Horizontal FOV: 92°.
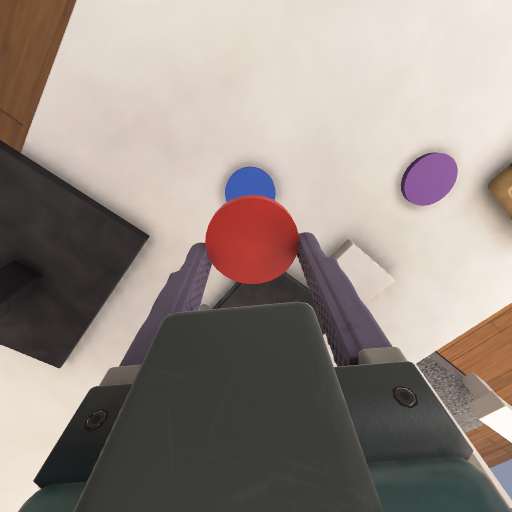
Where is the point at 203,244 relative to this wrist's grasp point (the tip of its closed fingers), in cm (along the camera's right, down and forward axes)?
(-3.3, -0.3, -0.6)

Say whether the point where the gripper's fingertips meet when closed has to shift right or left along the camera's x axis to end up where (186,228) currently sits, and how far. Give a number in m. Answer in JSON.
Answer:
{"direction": "left", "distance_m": 0.088}

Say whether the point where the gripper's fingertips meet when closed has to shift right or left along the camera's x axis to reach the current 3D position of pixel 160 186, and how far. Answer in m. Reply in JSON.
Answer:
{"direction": "left", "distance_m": 0.112}

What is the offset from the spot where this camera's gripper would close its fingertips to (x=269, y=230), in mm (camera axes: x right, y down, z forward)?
(10, -11, -15)

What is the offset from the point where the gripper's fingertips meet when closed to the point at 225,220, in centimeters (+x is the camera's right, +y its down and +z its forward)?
(-1.7, -1.7, -1.8)

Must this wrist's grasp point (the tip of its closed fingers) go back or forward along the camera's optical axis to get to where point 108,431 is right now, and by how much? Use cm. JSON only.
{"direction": "back", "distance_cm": 11.6}

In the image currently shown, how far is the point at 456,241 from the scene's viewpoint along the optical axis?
1.100 ft

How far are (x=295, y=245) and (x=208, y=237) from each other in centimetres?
5.6

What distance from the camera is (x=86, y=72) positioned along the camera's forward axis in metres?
0.243

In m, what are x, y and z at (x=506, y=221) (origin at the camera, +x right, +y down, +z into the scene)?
(0.327, -0.045, 0.323)

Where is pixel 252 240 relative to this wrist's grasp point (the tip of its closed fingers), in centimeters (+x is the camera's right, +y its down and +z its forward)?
(0.0, -0.5, -1.2)

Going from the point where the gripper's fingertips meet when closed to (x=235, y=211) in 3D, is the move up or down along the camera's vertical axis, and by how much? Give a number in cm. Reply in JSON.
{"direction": "up", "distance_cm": 2.2}

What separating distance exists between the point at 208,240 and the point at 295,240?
55 mm

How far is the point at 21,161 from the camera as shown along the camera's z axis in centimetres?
26.5

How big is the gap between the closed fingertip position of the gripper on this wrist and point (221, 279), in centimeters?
19.6

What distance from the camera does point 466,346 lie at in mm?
1508

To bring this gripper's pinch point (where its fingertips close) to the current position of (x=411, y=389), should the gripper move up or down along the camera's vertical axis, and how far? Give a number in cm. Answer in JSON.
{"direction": "down", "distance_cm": 3.4}

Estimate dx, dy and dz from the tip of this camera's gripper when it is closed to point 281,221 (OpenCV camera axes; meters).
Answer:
(0.017, -0.016, -0.017)

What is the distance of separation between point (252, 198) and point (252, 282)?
59mm

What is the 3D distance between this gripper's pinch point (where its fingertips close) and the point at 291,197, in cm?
15.7
